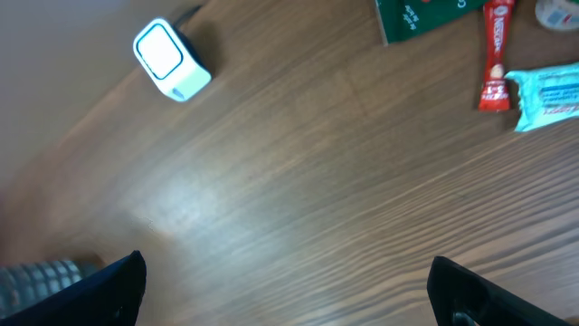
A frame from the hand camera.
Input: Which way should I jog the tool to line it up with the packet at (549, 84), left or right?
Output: right
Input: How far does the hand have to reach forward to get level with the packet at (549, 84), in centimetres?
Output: around 29.1cm
